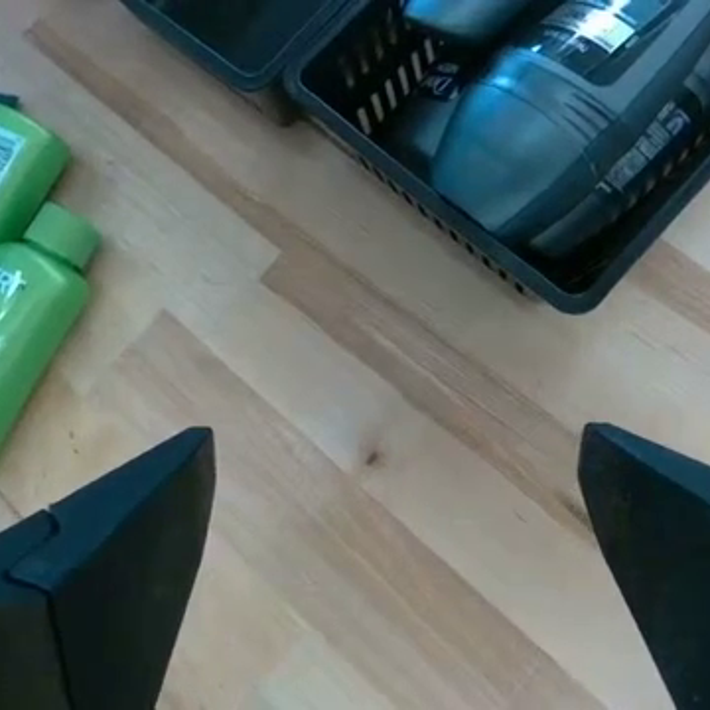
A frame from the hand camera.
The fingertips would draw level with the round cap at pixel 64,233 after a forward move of 131 mm.
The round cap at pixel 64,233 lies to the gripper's left.
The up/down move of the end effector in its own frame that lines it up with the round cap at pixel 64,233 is 17 mm up.
